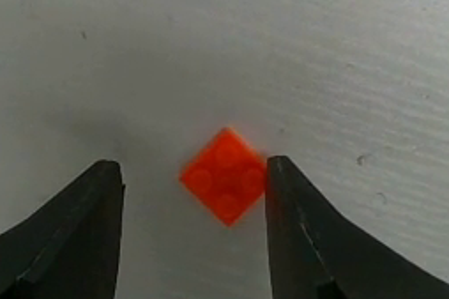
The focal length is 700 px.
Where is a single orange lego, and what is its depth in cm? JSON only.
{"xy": [227, 177], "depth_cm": 15.5}
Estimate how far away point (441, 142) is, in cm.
15.2
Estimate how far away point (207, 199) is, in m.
0.155
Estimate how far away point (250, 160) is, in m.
0.155
